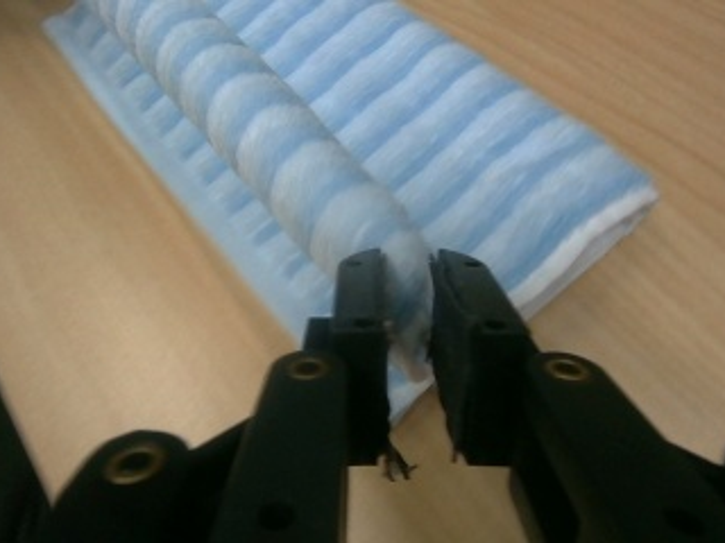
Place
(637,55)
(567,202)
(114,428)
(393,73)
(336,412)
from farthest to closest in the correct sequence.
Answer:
(637,55)
(393,73)
(114,428)
(567,202)
(336,412)

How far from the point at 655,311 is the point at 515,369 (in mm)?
120

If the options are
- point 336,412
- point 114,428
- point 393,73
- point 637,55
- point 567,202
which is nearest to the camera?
point 336,412

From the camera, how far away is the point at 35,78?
22.8 centimetres

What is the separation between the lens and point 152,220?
0.628 feet

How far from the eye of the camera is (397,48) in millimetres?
185

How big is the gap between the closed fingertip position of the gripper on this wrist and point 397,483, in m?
0.068

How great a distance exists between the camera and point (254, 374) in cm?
16.5

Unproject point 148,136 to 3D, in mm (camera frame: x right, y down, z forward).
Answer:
(-90, -57, 206)

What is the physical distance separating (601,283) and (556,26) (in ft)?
0.427

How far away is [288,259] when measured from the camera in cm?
16.7

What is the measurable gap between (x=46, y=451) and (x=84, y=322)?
4.4 centimetres

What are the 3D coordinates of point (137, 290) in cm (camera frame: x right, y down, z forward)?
(-8.2, 0.7, 17.9)

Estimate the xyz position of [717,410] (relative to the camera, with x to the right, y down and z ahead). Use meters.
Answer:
(0.111, 0.043, 0.153)

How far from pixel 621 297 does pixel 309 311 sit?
107 millimetres

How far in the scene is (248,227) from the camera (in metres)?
0.179

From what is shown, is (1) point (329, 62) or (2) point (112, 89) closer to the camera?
(1) point (329, 62)

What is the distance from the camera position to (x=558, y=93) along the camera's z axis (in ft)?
0.685

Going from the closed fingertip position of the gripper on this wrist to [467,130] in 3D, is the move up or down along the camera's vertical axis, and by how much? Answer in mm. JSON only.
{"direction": "up", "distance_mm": 54}

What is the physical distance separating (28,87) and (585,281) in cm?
25.5

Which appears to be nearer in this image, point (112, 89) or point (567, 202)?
point (567, 202)

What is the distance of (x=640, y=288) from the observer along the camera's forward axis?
0.171m

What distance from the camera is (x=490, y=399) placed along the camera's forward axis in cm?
7.5

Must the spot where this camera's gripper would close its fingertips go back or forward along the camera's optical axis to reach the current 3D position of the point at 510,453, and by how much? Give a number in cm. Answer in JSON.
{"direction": "back", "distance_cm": 3.6}

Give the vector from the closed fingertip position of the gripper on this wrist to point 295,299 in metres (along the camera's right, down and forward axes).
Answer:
(-0.030, 0.003, 0.052)
